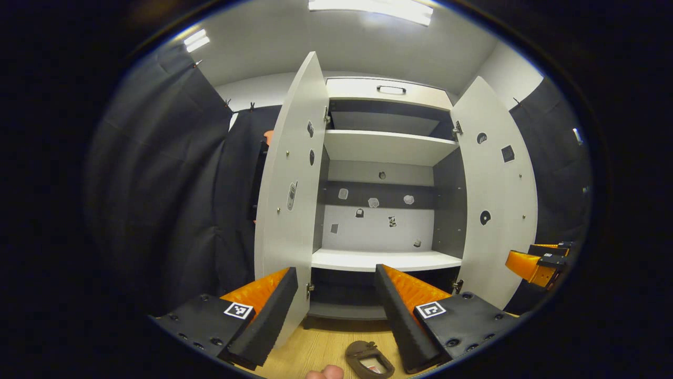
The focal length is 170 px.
**Relative to the camera, is the surface at column 395, row 265 nearer than the surface at column 421, row 115? (yes/no)**
yes

**So how much further back is the surface at column 222, row 211 than the surface at column 391, row 212, then, in centimeters? Leave out the unit.**
25.7

**Depth of the surface at column 231, row 145 minus depth of the surface at column 294, row 175, in centimeters? Leave out the unit.**
76.7

**Need depth of the surface at column 384, row 252 from the camera. Use centimeters. Leave out the unit.**
62.1

**Measure how far the surface at column 222, row 211 and the surface at column 395, row 265 are from each other. Use centimeters. Leave out the unit.**
105.0

